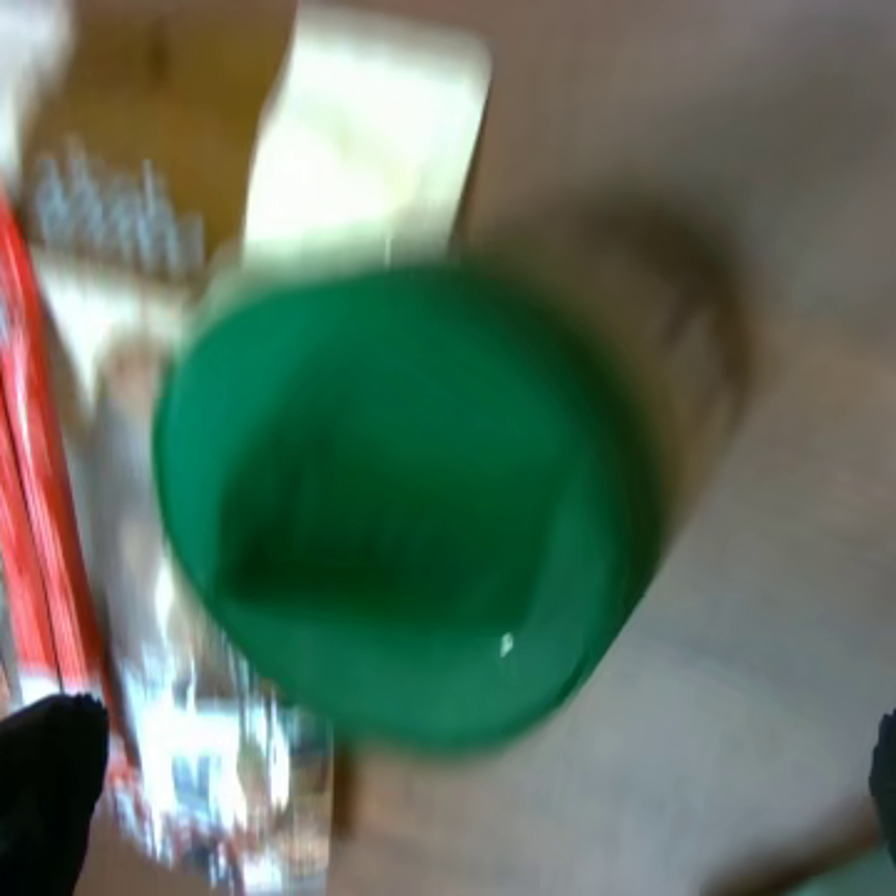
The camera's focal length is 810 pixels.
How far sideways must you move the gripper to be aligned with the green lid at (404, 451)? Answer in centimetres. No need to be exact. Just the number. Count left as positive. 1
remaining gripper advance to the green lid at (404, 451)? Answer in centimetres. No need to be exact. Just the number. 1
